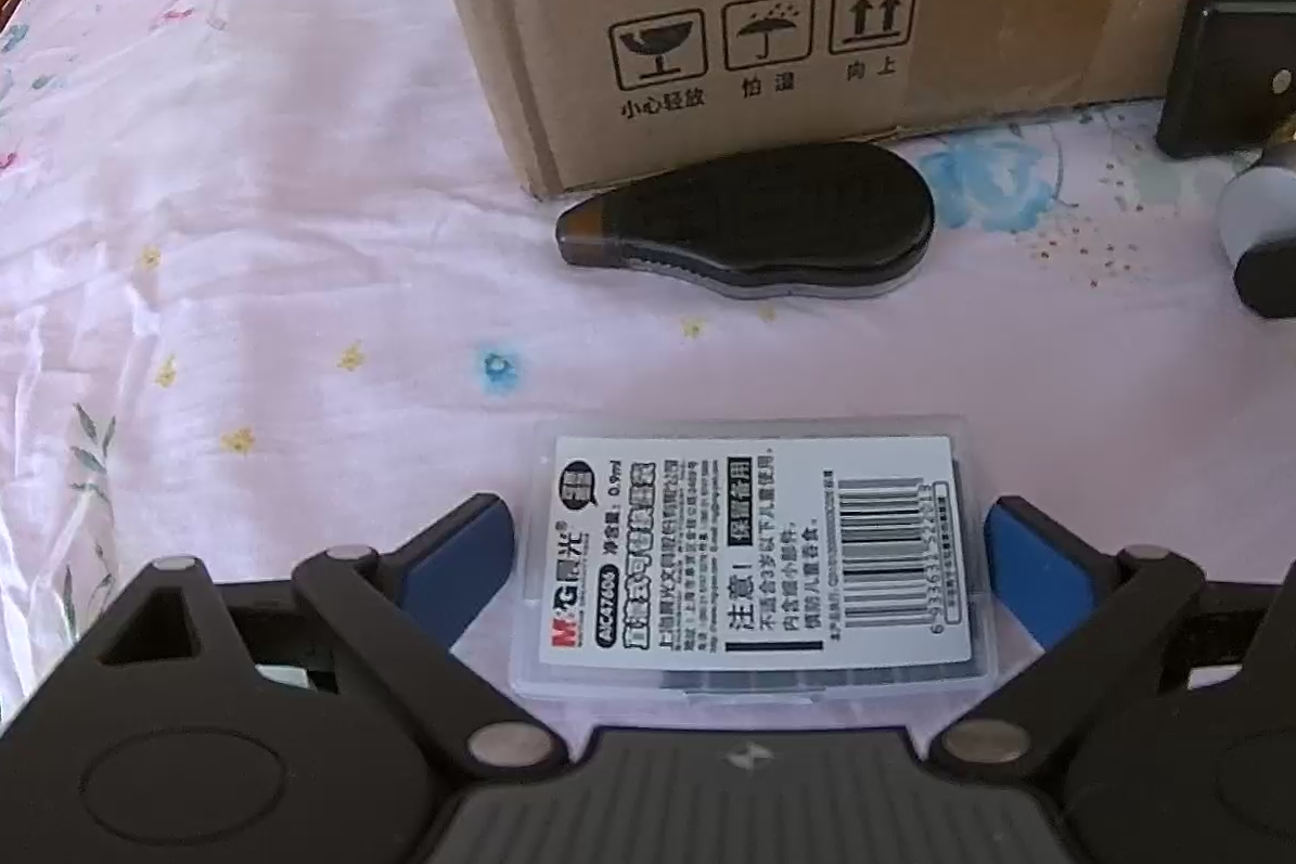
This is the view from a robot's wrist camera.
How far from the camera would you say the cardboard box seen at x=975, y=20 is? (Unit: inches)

approx. 7.0 in

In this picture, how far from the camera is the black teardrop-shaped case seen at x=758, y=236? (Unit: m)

approx. 0.173 m

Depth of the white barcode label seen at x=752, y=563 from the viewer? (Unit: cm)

approx. 13.9 cm

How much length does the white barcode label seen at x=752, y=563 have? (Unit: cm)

approx. 7.5 cm

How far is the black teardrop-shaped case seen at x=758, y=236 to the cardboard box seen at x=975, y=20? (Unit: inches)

approx. 2.9 in

